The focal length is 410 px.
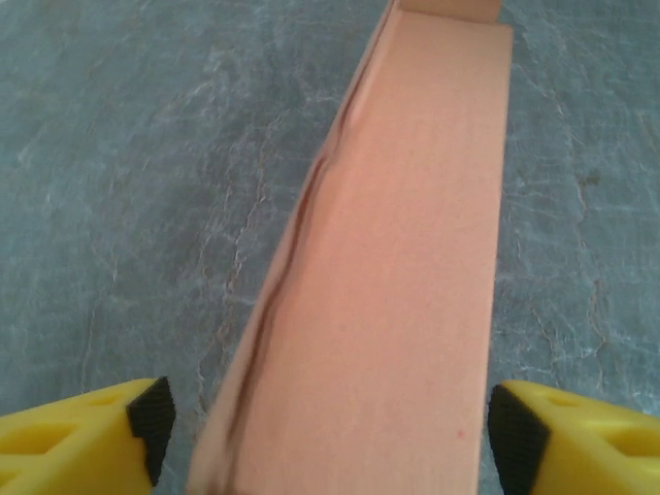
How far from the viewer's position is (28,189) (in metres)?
0.235

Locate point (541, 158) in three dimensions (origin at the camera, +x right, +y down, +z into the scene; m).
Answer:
(0.127, -0.053, 0.236)

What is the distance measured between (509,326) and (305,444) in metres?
0.151

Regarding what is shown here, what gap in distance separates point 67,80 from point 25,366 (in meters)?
0.207

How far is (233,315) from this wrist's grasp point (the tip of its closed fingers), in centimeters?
10.7

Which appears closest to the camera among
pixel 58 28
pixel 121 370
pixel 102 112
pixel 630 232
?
pixel 121 370

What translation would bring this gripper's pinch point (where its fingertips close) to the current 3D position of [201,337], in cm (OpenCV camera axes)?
(-5.8, 0.6, 9.2)

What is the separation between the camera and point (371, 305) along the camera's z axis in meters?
0.071

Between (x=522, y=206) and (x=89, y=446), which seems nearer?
(x=89, y=446)

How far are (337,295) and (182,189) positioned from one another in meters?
0.186

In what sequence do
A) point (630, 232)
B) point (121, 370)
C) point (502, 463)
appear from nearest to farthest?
1. point (502, 463)
2. point (121, 370)
3. point (630, 232)

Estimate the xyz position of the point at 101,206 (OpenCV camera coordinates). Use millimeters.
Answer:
(-126, -23, 227)

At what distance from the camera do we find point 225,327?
0.188m

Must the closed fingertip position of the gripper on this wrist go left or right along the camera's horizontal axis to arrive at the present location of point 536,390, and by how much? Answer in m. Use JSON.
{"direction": "right", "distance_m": 0.043}

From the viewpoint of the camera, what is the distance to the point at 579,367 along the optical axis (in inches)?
6.87

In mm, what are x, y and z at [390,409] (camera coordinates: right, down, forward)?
(10, 26, 65)

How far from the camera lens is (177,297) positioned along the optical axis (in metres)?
0.197

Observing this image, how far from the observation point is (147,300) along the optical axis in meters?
0.196

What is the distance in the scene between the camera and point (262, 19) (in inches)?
12.55

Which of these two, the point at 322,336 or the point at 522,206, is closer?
the point at 322,336

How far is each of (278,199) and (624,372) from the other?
182 mm

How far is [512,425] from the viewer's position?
0.275 feet

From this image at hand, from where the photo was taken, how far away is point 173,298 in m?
0.197

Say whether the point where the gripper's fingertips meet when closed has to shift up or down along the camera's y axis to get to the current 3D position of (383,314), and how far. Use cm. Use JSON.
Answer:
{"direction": "up", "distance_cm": 2.3}

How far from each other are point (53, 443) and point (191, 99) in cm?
24.4

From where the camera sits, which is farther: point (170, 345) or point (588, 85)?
point (588, 85)

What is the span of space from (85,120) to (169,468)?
0.731 feet
